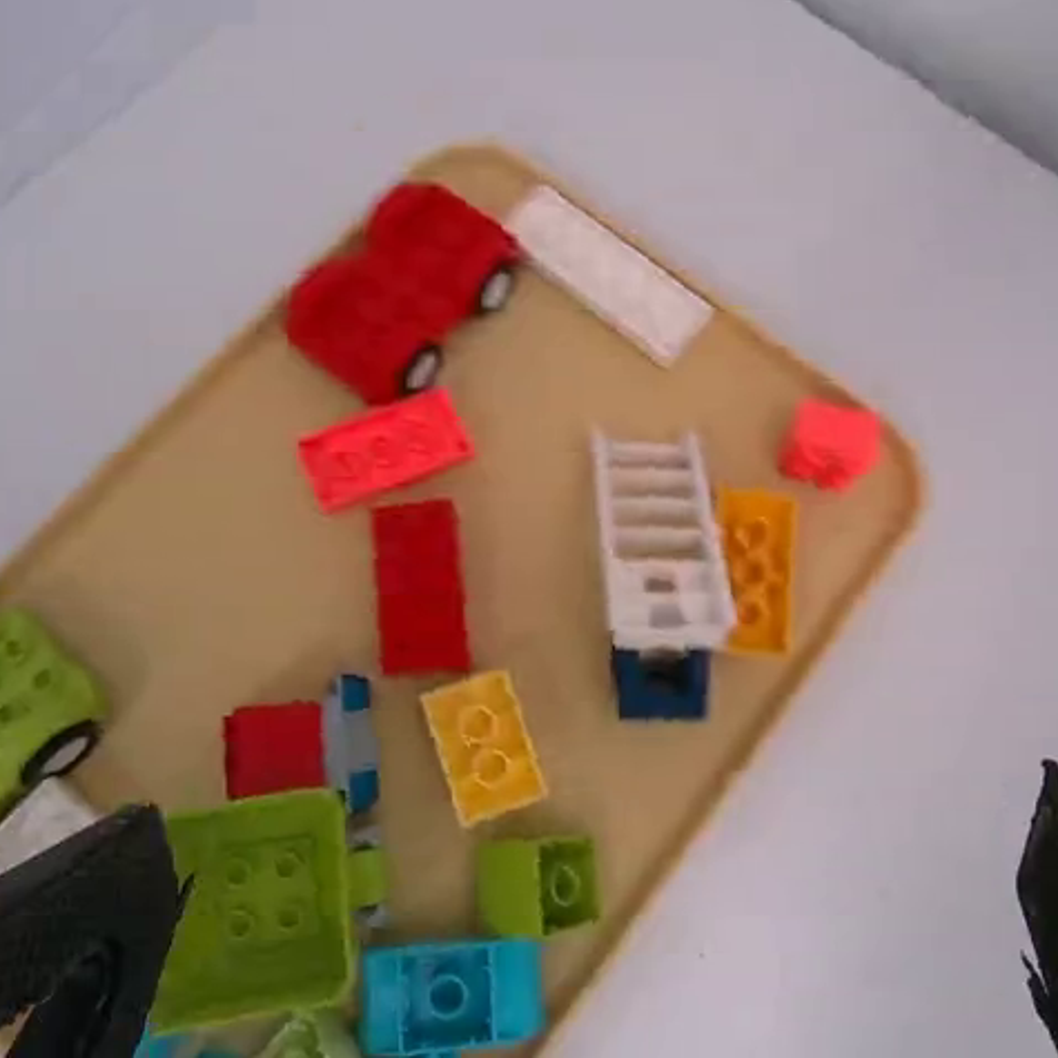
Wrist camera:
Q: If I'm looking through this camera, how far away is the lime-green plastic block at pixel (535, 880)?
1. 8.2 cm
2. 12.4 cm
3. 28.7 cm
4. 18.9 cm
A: 3
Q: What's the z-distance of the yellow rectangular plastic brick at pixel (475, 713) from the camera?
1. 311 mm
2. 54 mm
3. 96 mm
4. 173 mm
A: 1
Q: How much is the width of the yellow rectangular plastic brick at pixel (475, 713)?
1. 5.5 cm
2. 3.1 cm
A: 2
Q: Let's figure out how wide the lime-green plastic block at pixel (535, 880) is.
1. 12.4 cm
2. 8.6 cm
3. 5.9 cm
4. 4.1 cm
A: 4
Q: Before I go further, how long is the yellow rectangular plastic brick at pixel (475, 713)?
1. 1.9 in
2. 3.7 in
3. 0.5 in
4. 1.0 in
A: 1
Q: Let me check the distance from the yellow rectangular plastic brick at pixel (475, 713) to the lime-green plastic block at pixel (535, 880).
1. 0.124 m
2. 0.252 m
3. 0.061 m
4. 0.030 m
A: 3
